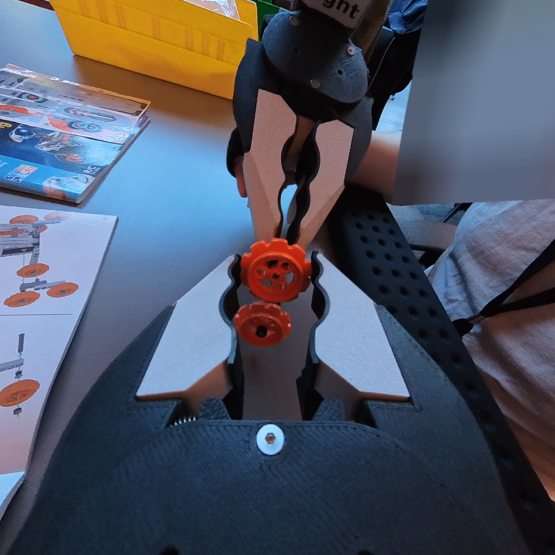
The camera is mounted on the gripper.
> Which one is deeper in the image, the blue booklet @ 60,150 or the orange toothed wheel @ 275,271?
It's the blue booklet.
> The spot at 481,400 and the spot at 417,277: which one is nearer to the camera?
The closer one is the spot at 481,400.
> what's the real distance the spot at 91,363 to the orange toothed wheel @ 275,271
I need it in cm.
Looks like 13.2 centimetres.
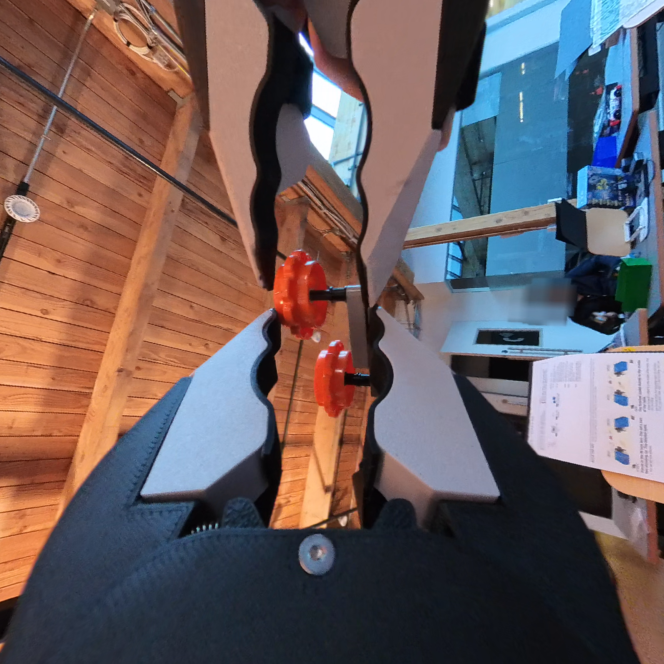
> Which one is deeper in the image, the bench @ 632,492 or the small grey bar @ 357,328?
It's the bench.
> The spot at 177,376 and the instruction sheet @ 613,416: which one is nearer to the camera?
The closer one is the instruction sheet @ 613,416.
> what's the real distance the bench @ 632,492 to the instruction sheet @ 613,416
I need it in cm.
Looks like 16.3 centimetres.
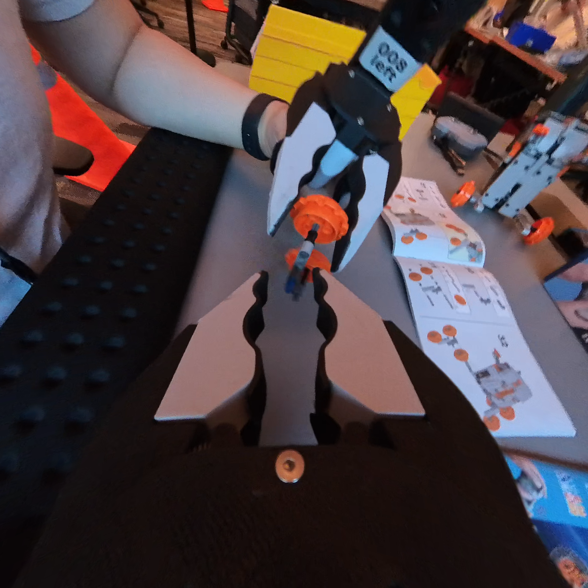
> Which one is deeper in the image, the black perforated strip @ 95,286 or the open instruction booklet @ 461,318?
It's the open instruction booklet.
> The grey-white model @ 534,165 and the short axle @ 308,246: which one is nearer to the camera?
The closer one is the short axle.
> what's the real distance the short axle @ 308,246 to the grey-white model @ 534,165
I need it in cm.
Looks like 39.7 centimetres.
